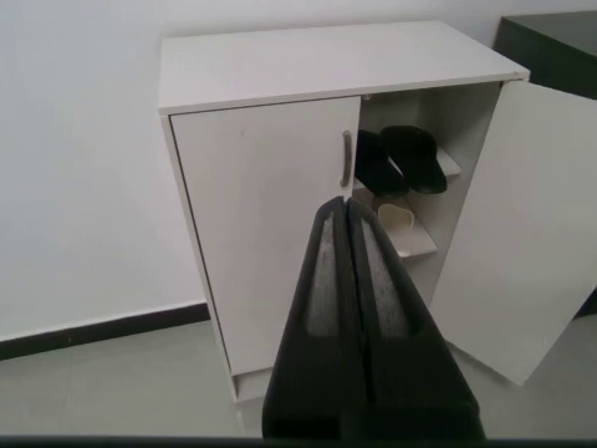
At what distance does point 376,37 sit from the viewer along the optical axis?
768mm

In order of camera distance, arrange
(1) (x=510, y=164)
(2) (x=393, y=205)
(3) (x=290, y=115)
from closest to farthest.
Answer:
1. (3) (x=290, y=115)
2. (1) (x=510, y=164)
3. (2) (x=393, y=205)

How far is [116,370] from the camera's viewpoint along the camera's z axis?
1208mm

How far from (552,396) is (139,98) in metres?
1.352

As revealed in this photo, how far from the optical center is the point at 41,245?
3.332 ft

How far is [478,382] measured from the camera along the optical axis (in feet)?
3.874

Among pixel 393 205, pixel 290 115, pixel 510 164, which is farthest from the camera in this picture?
pixel 393 205

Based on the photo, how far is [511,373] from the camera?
3.373ft

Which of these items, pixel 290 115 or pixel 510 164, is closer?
pixel 290 115

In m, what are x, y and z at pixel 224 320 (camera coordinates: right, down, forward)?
(-0.155, 0.203, 0.859)

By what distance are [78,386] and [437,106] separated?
1.227 meters

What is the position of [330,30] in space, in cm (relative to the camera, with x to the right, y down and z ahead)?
(6.3, -38.2, 80.4)

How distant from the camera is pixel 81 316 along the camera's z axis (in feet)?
3.939

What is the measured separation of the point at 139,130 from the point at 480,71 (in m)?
0.679

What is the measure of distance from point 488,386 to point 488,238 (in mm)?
574

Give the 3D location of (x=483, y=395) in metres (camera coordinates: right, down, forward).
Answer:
(0.537, 0.497, 1.151)

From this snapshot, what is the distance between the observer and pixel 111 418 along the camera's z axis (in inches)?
43.88

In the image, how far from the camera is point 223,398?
3.785 feet

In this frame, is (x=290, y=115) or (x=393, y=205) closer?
(x=290, y=115)

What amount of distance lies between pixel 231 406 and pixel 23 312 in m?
0.636

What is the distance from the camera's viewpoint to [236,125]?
22.90 inches

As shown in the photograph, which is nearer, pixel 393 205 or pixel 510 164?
pixel 510 164

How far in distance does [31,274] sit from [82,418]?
1.368 ft
